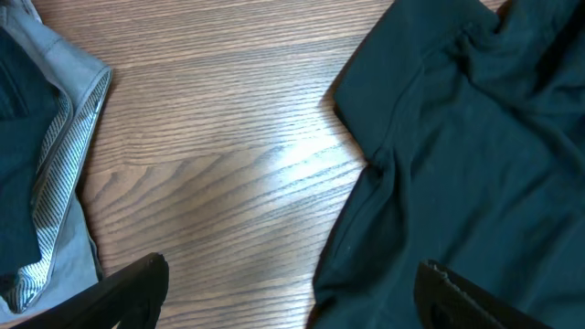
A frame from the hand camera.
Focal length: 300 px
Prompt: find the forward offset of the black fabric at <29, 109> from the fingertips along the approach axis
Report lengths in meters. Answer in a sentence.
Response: The axial distance from the jaws to the black fabric at <29, 109> is 0.100 m.

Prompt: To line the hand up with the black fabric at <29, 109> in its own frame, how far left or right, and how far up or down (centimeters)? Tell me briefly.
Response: You'd move 15.7 cm to the left and 2.5 cm up.

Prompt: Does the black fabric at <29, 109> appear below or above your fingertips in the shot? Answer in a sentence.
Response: In the shot, the black fabric at <29, 109> is above the fingertips.

